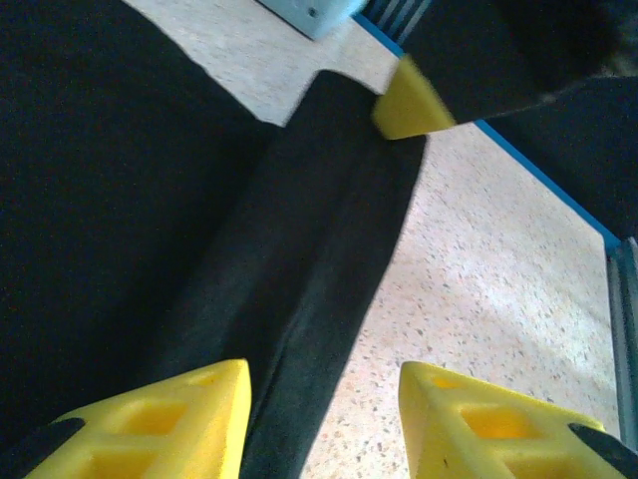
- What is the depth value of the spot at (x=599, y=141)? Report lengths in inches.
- 18.4 inches
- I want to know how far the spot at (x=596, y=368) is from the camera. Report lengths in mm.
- 286 millimetres
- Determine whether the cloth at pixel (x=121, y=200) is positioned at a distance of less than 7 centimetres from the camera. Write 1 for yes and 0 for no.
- 0
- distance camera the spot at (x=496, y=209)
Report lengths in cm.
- 36.3 centimetres
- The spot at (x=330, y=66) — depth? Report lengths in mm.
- 372 millimetres
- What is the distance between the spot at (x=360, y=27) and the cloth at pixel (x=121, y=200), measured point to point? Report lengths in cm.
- 41.2 centimetres
